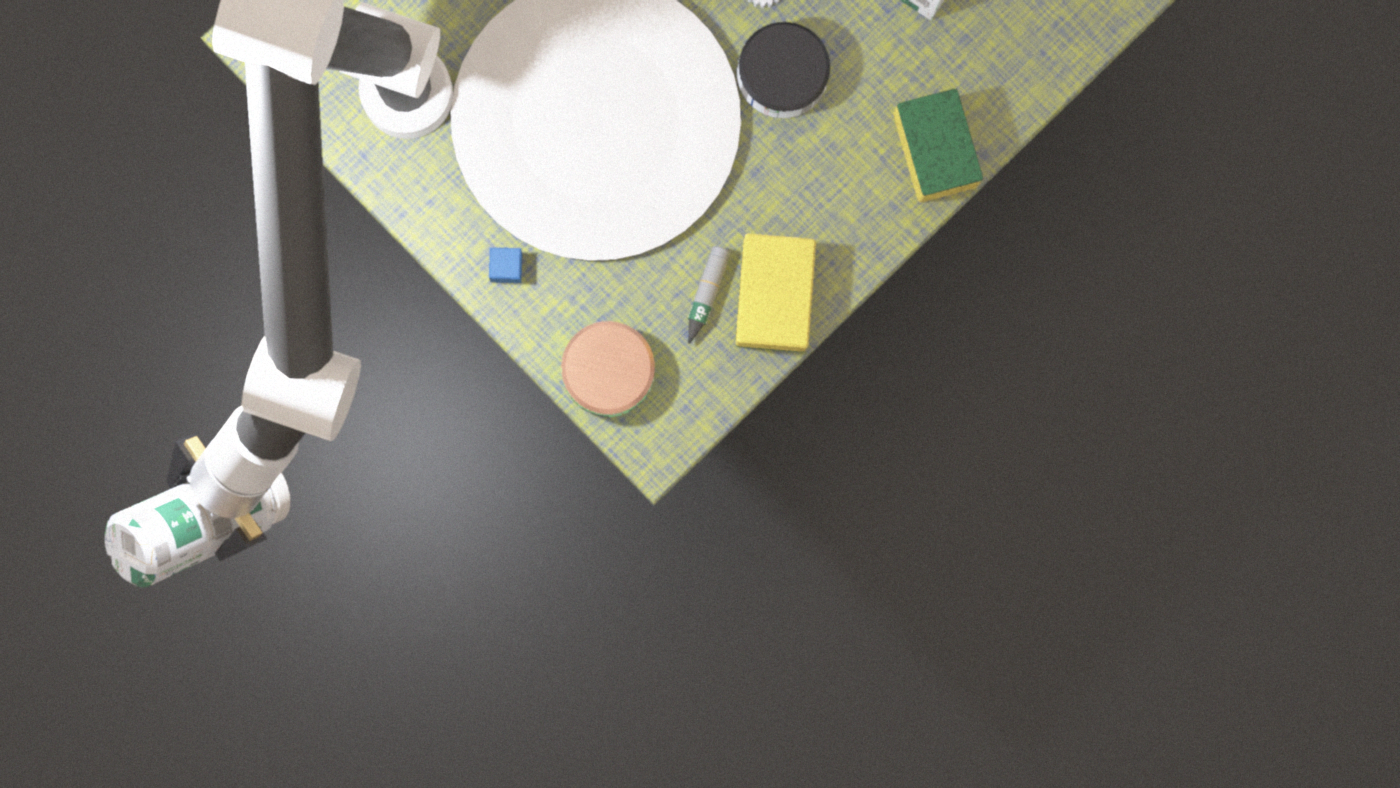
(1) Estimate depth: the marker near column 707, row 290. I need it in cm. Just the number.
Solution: 216
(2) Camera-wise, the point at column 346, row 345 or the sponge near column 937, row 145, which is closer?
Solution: sponge near column 937, row 145
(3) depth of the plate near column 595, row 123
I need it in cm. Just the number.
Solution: 219
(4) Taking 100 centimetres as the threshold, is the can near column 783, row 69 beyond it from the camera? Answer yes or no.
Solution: yes
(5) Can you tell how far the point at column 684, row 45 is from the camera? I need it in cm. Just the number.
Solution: 219
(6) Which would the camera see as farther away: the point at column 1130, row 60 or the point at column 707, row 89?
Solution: point at column 1130, row 60
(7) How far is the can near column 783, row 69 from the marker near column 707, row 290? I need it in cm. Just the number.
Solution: 22
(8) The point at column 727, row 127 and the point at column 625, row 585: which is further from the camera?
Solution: point at column 625, row 585
